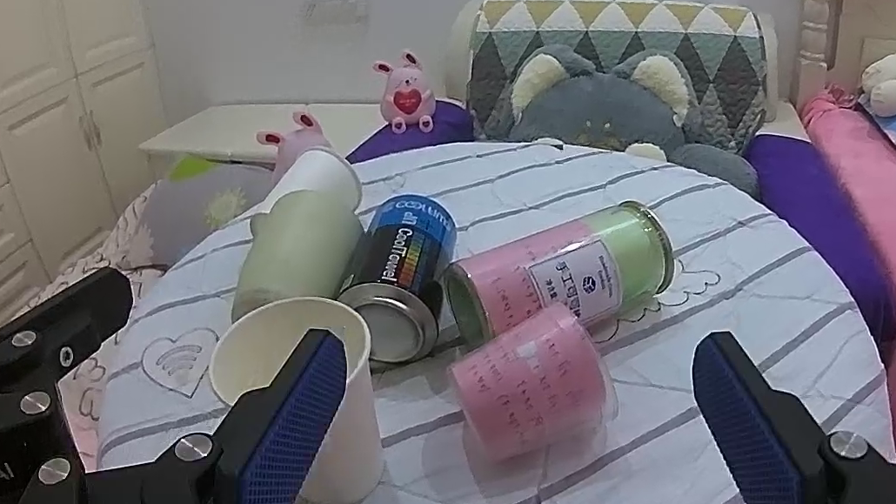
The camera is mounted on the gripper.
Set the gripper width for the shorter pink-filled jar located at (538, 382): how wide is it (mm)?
67 mm
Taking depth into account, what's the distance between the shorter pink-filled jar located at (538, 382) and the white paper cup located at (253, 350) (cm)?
13.0 cm
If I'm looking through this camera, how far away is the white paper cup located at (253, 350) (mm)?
216 mm
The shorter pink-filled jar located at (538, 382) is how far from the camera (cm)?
23.1 cm
